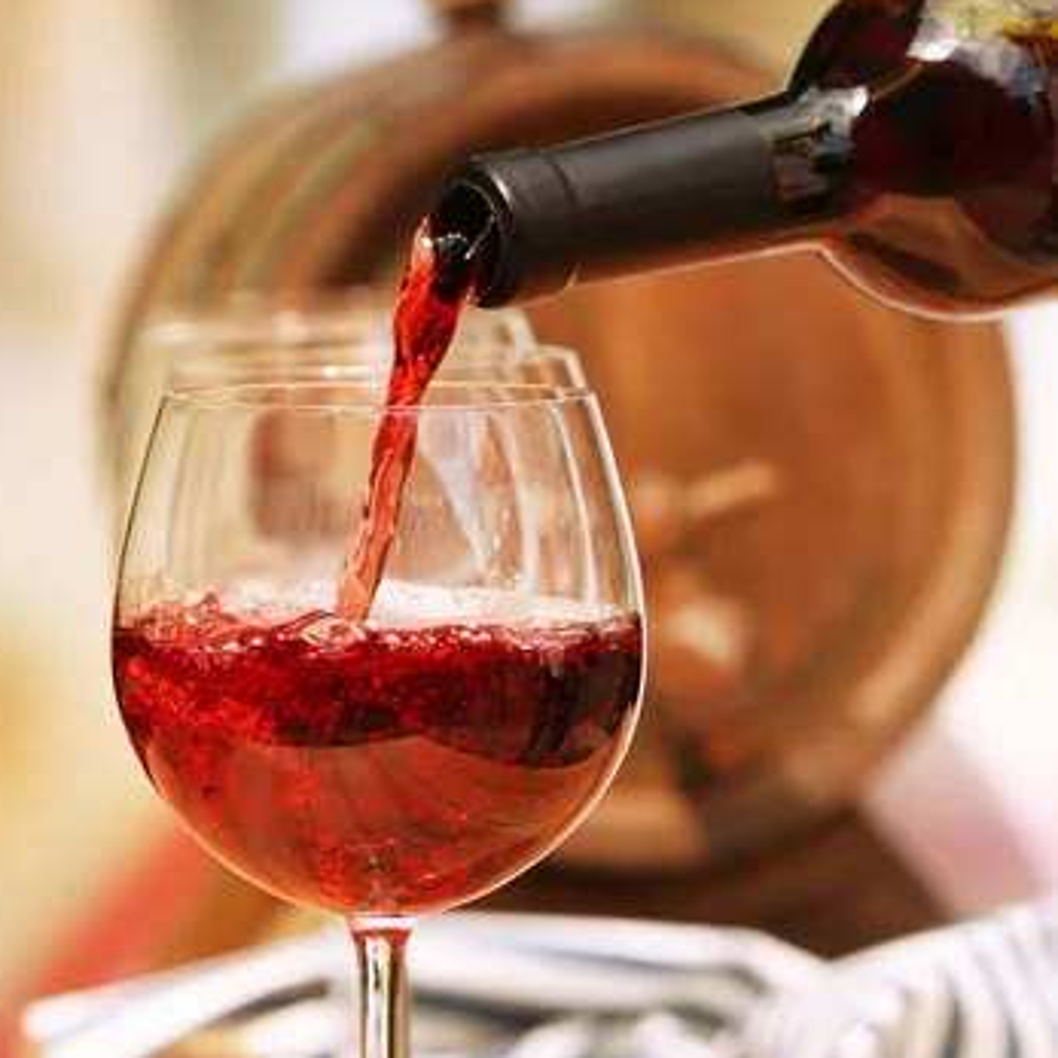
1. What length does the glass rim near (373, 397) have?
About 3.2 in
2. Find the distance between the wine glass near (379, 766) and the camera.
About 35.0 in
